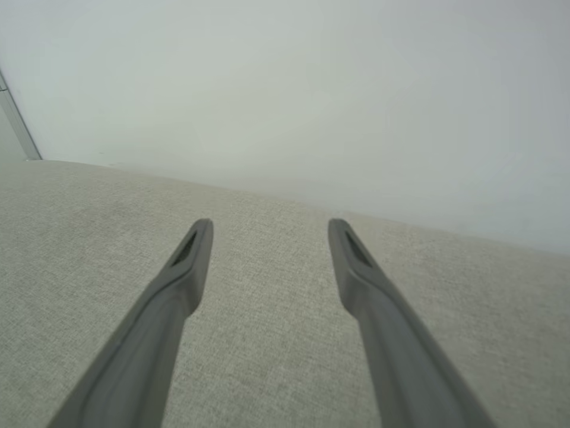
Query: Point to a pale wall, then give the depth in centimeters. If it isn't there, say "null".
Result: column 303, row 88, 42.9 centimeters
